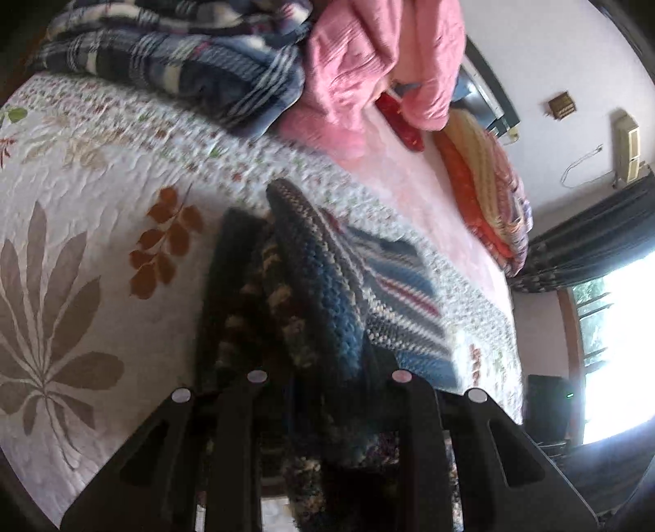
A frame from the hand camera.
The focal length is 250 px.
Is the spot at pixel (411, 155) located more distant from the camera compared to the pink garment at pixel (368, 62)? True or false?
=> true
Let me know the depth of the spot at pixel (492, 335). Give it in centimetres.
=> ~61.2 centimetres
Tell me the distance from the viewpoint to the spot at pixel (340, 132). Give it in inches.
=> ~12.0 inches
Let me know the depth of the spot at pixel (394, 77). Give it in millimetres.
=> ~424 millimetres
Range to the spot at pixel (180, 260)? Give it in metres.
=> ~0.179 metres
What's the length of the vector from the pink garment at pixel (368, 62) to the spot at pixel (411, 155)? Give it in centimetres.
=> ~42.9 centimetres
